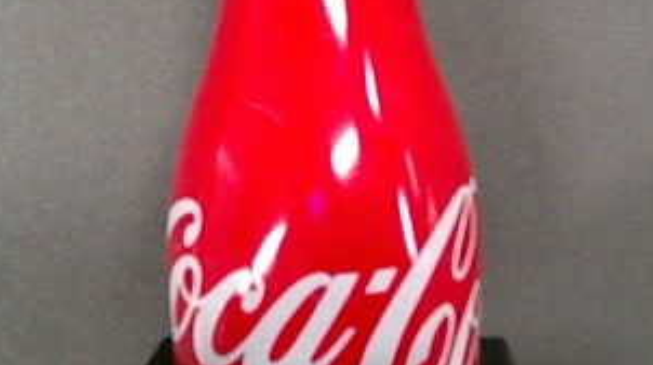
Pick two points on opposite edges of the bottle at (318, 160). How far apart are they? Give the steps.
True size ≈ 4.1 cm
Endpoints: (180, 160), (468, 160)
Size in the image = 468 − 180 = 288 px
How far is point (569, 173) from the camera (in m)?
0.163
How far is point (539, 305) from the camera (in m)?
0.167
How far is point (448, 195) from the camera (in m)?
0.117
